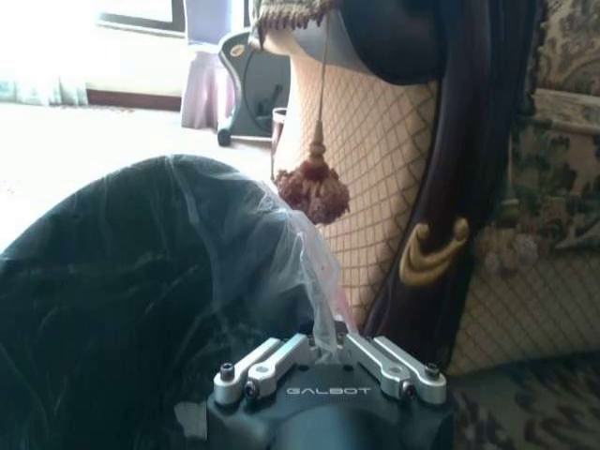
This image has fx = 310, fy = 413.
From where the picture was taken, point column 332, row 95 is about 71.6cm away.
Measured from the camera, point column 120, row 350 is 21.5cm away.
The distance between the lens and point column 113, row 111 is 239.8cm.
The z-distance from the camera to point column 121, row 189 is 21.0cm.
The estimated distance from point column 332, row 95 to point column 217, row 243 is 56.7cm.
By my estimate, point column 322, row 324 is 18.2cm from the camera.
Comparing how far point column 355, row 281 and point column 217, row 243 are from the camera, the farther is point column 355, row 281.
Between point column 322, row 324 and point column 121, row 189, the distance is 15.3cm.
